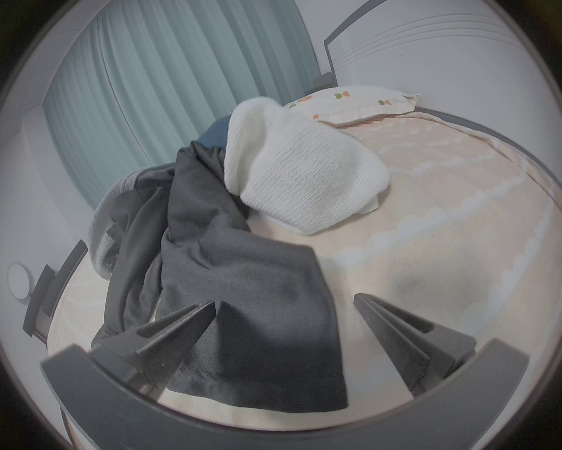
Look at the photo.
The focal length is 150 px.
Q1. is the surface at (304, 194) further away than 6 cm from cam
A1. Yes.

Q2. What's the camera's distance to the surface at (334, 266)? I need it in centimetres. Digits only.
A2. 9.6

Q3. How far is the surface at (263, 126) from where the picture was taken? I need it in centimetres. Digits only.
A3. 9.5

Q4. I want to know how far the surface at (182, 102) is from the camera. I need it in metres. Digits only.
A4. 0.888

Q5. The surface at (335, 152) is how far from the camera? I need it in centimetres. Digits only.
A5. 10.4

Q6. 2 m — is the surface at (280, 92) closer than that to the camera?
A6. Yes.

